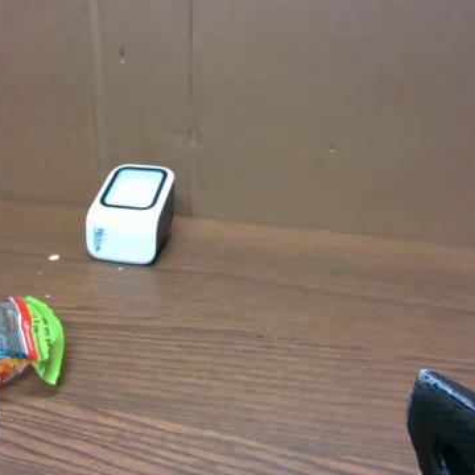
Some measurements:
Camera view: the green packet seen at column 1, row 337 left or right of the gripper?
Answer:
left
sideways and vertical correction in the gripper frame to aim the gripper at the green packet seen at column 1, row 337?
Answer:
left by 156 mm and down by 139 mm
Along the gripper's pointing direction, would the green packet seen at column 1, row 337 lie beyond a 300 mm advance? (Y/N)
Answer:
N
